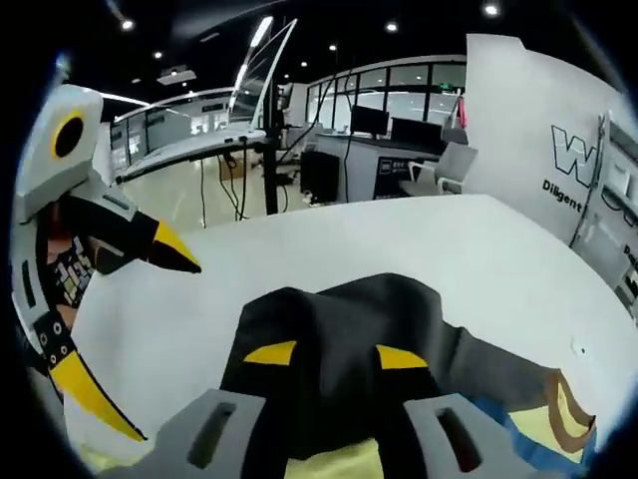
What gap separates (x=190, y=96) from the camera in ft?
10.242

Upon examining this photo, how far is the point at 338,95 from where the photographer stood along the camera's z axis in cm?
412.8

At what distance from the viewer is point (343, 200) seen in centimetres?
224.8

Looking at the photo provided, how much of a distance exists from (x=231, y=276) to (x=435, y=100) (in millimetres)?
3712

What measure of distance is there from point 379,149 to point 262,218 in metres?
1.674

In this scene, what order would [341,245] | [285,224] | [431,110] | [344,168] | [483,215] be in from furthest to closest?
[431,110]
[344,168]
[483,215]
[285,224]
[341,245]

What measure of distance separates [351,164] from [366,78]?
3.101 meters

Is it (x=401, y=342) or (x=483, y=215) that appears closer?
(x=401, y=342)

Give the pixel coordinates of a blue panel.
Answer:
(518, 438)

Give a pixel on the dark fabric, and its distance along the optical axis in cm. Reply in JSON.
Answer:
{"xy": [339, 310], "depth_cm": 13.5}

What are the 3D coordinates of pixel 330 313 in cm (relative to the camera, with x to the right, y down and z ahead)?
(-0.1, 4.1, 12.8)

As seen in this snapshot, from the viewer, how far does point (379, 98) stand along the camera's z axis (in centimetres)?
329.3

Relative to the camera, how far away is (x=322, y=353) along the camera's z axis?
115 millimetres

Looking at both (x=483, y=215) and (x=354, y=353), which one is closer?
(x=354, y=353)

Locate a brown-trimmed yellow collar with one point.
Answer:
(558, 424)

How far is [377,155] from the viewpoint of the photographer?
1695 mm

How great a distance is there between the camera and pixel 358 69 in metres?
3.284

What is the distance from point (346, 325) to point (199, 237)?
25.3cm

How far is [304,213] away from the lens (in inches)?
13.74

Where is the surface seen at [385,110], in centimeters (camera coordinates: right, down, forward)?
(103.0, -265.8, 328.9)
